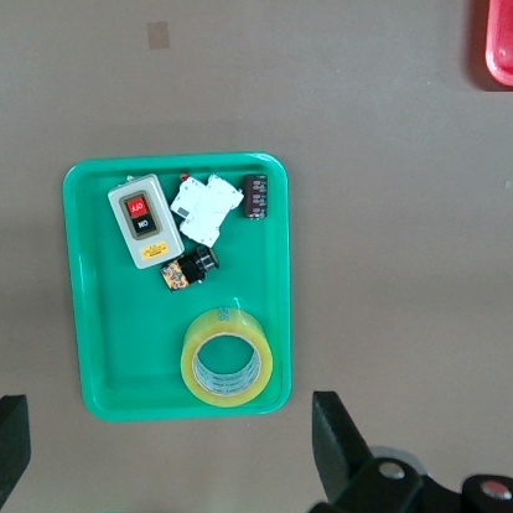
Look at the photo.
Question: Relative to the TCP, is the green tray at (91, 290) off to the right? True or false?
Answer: False

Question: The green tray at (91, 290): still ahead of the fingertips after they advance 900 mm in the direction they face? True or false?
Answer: False

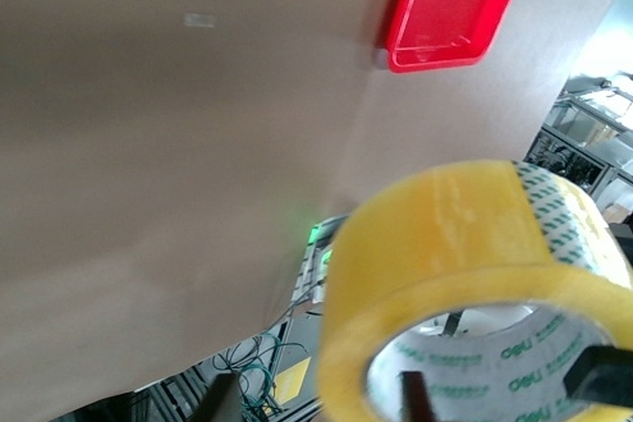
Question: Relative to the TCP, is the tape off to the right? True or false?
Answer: True

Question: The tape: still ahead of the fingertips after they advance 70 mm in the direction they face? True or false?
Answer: False

